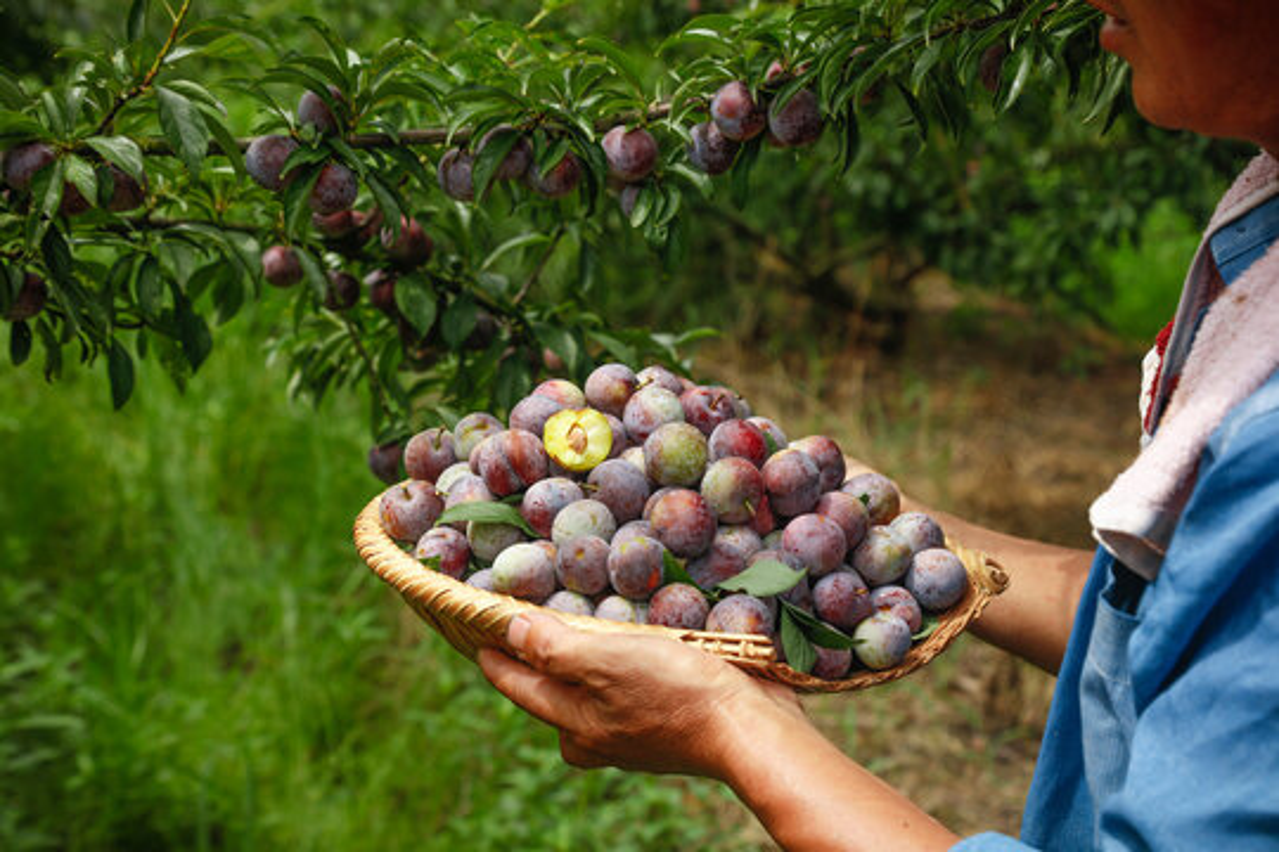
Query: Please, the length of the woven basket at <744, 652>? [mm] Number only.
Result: 342
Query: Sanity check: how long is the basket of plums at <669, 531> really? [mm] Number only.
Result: 389
